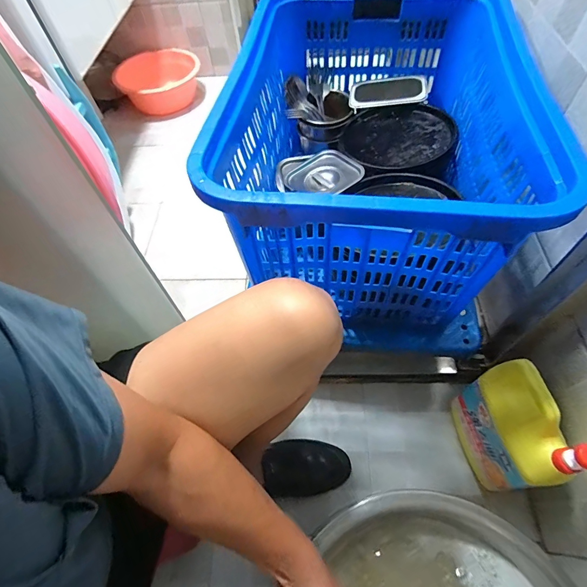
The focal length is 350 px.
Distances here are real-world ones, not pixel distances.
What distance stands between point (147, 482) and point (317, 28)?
90.0cm

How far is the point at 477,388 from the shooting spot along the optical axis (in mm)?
619

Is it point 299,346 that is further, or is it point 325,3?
point 325,3

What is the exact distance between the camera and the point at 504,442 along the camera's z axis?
55.7 centimetres

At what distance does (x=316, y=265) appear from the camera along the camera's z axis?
0.538 meters

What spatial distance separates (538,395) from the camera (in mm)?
512

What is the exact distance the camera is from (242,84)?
549 mm

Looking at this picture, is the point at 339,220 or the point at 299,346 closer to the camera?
the point at 299,346

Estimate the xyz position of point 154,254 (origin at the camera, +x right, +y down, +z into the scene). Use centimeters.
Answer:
(-39.0, -11.0, 99.5)

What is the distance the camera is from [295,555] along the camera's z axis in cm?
39.5

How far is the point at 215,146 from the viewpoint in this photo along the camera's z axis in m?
0.473

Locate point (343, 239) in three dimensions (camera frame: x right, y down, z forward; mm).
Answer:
(68, -73, 478)

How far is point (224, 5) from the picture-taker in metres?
1.264

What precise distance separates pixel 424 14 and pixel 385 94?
165 millimetres

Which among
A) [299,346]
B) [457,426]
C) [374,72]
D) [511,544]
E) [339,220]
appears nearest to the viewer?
[299,346]

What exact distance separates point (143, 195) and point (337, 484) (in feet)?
3.357

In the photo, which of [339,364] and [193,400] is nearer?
[193,400]

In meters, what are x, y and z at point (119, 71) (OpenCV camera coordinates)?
(-0.649, -0.829, 1.321)

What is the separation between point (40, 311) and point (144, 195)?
1.013 m

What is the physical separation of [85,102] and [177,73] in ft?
1.997

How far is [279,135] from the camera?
0.748 metres

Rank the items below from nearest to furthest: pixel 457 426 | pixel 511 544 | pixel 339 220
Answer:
pixel 339 220 → pixel 511 544 → pixel 457 426

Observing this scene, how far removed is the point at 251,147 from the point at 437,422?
25.25 inches
